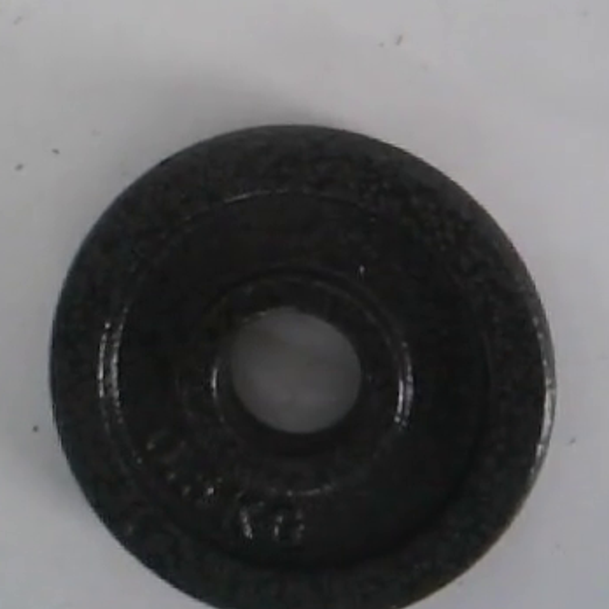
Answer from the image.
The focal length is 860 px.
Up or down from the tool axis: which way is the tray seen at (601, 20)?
Up
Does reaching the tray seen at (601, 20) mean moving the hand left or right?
Right
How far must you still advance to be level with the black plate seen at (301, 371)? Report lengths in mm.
48 mm
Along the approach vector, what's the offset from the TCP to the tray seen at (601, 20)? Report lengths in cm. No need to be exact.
6 cm
